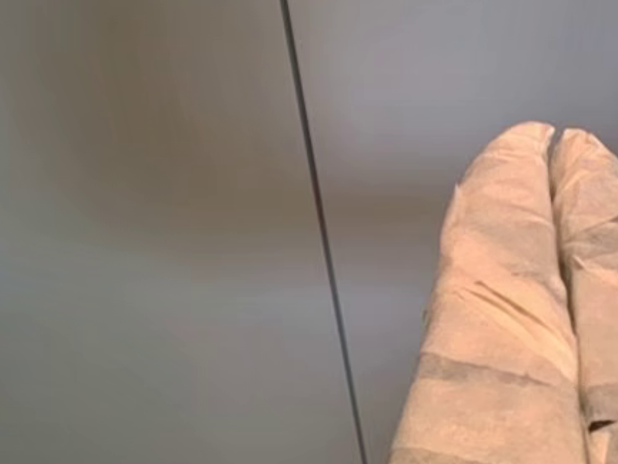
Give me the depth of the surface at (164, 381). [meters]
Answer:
That's 0.802 meters.
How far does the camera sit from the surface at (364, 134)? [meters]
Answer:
It's 0.596 meters away.
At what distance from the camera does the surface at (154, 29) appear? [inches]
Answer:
That's 21.5 inches.
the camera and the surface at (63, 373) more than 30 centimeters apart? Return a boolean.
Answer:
true
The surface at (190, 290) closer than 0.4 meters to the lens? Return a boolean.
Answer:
false
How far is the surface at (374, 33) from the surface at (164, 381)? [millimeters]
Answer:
~388 millimeters
